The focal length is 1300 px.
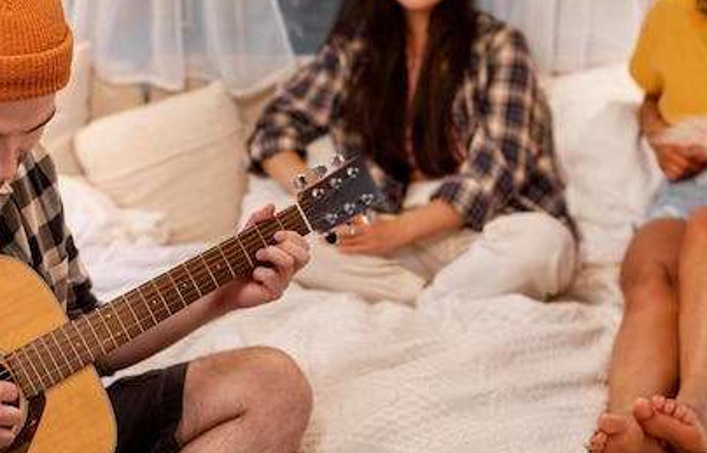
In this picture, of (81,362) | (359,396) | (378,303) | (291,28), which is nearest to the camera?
(81,362)

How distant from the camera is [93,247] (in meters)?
2.80

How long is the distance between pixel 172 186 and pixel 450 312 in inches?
31.3

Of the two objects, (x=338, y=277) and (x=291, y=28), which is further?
(x=291, y=28)

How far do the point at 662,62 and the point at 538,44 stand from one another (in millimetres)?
481

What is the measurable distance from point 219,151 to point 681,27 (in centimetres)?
112

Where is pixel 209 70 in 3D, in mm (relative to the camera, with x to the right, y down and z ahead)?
(-365, -394, 3265)

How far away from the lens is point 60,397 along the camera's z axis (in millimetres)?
1663

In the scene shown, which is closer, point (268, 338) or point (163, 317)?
point (163, 317)

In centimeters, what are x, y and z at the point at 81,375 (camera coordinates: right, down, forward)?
(-35, 19, 168)

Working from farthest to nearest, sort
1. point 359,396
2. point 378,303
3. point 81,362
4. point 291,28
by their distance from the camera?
point 291,28, point 378,303, point 359,396, point 81,362

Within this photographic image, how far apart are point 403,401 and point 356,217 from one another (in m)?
0.52

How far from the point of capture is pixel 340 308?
2567mm

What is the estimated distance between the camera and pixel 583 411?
89.4 inches

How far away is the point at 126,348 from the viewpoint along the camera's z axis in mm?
1816

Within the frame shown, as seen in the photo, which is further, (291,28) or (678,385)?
(291,28)

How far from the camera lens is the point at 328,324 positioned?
8.17 ft

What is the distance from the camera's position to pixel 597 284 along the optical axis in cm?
282

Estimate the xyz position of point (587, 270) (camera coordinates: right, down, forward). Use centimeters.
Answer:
(52, 10, 290)

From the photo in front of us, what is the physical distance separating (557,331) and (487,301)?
21 cm

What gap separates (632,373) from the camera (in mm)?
2273

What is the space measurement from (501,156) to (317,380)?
798 millimetres

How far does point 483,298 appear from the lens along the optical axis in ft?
8.95
